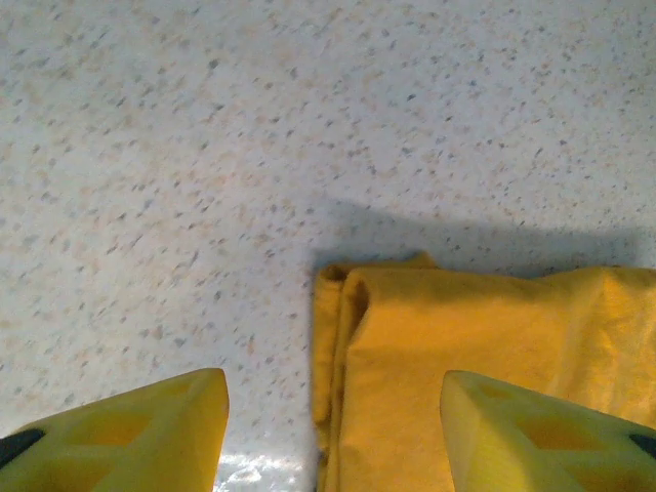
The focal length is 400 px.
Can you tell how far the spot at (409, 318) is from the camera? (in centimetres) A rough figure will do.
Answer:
17 cm
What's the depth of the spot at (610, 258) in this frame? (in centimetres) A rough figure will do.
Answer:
25 cm
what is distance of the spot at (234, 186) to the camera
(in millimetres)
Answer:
170 mm
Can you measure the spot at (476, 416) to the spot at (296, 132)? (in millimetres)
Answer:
138 mm
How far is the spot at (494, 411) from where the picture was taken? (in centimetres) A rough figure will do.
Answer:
7 cm
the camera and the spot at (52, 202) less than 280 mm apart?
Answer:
Yes
